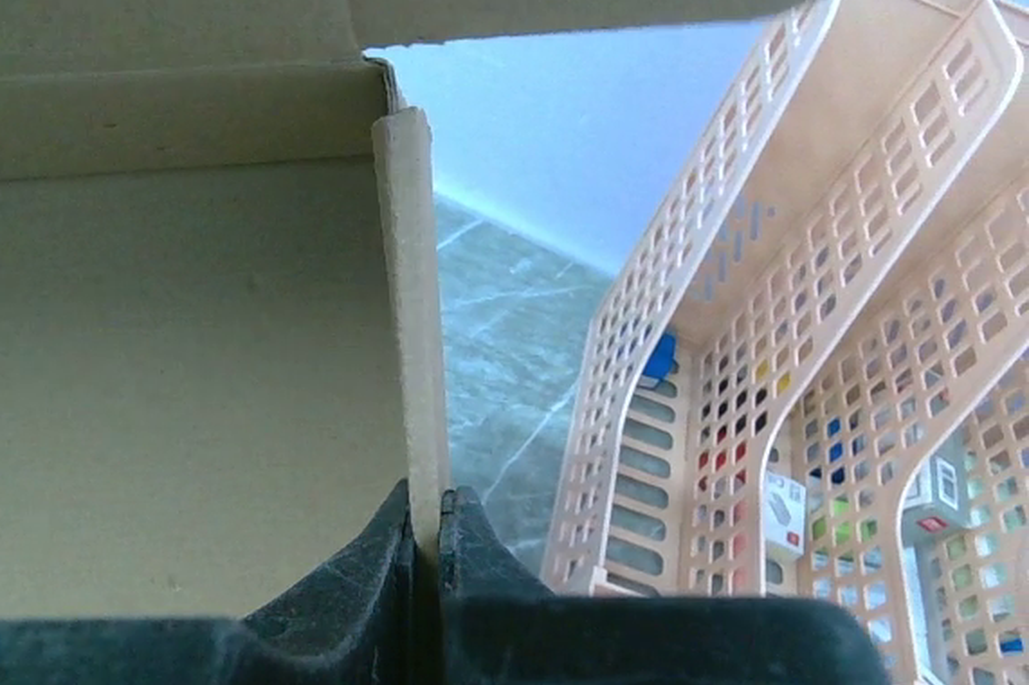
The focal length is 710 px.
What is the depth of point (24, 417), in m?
0.191
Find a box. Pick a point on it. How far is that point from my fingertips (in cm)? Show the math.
Where the fingertips would meet: at (451, 493), depth ≈ 14.9 cm
Box: at (783, 498), depth ≈ 45.4 cm
Ahead = object depth − fingertip depth = 45.4 − 14.9 = 30.5 cm
Right of the fingertips ≈ 20.7 cm
Down from the fingertips ≈ 3.8 cm
Total distance = √(ahead² + right² + down²) = √(30.5² + 20.7² + 3.8²) = 37.1 cm
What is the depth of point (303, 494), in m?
0.186
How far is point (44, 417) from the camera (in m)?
0.191
